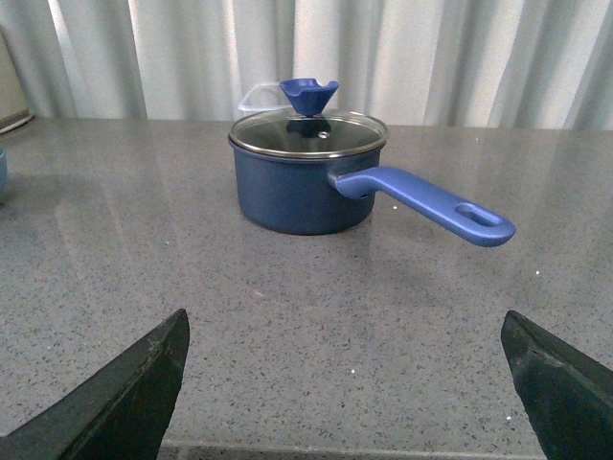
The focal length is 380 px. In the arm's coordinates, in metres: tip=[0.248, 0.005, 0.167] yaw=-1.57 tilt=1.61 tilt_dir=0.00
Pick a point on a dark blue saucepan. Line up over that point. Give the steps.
Dark blue saucepan: at (297, 187)
Spot straight below the gripper: below the image
Error right in the image ≈ -0.019 m
Error up in the image ≈ 0.262 m
Image right, in the arm's axes = (cos(yaw), sin(yaw)) = (cos(-1.57), sin(-1.57)) = (0.001, -1.000)
Image up, in the arm's axes = (-sin(yaw), cos(yaw)) = (1.000, 0.001)
Move = error right × image right + error up × image up = -0.019 × (0.001, -1.000) + 0.262 × (1.000, 0.001) = (0.262, 0.019) m
Target = tip + move = (0.248, 0.005) + (0.262, 0.019) = (0.510, 0.024) m
Length of the move = √(0.262² + 0.019²) = 0.263 m
Lined up to begin with (within 0.02 m)? 0.263 ≥ 0.02, so no
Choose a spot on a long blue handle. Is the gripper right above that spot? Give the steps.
Long blue handle: at (425, 202)
Spot straight below the gripper: below the image
Error right in the image ≈ 0.068 m
Error up in the image ≈ 0.152 m
Image right, in the arm's axes = (cos(yaw), sin(yaw)) = (cos(-1.57), sin(-1.57)) = (0.001, -1.000)
Image up, in the arm's axes = (-sin(yaw), cos(yaw)) = (1.000, 0.001)
Move = error right × image right + error up × image up = 0.068 × (0.001, -1.000) + 0.152 × (1.000, 0.001) = (0.152, -0.068) m
Target = tip + move = (0.248, 0.005) + (0.152, -0.068) = (0.400, -0.063) m
Length of the move = √(0.152² + (-0.068)²) = 0.167 m
Lined up (within 0.02 m)? 0.167 ≥ 0.02, so no
